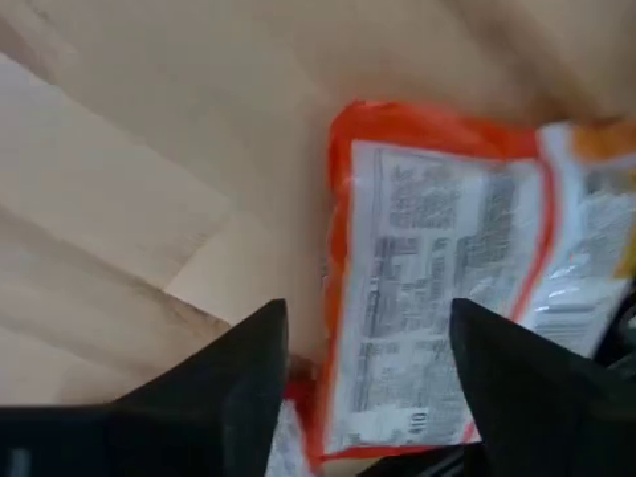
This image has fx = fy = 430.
* **the orange Maruchan packet near (476,199) offset from fingertips along pointing direction:** 2.4 cm
* **shift to point the fingers at the orange Maruchan packet near (476,199):** right: 3.1 cm; up: 2.4 cm
